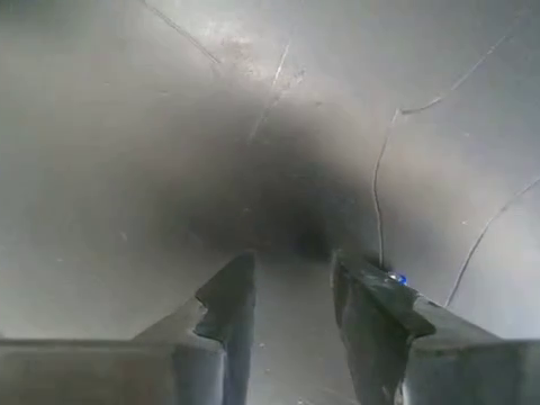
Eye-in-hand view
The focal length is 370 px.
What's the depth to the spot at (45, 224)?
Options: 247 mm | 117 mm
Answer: 117 mm
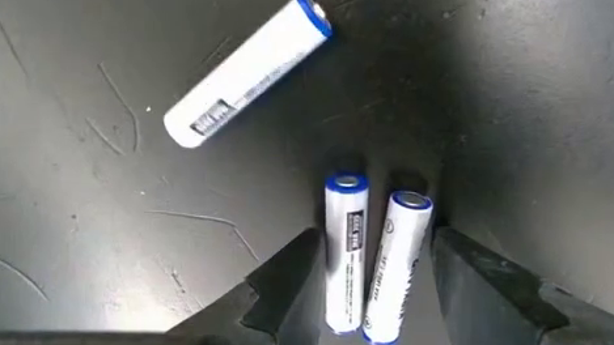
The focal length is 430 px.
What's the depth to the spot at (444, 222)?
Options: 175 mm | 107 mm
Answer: 107 mm
